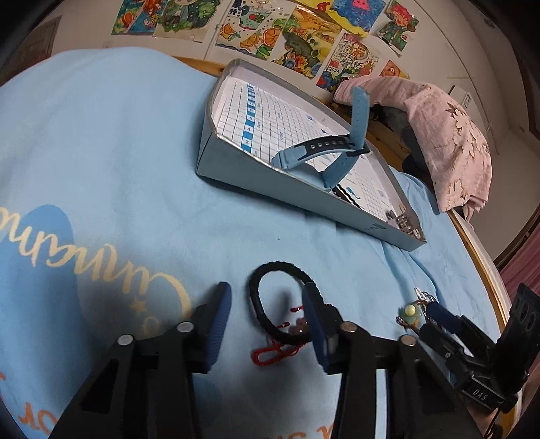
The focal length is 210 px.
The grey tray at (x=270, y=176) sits 13.4 centimeters from the camera.
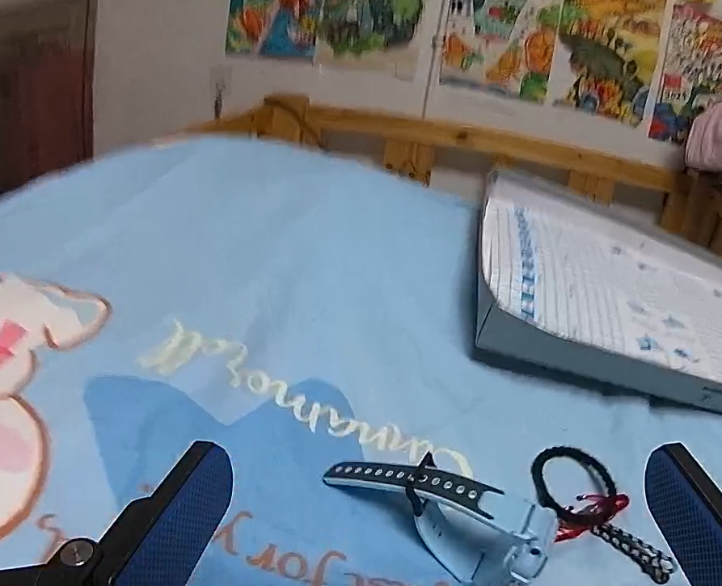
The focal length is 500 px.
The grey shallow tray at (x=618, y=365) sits 28.9 centimeters from the camera.
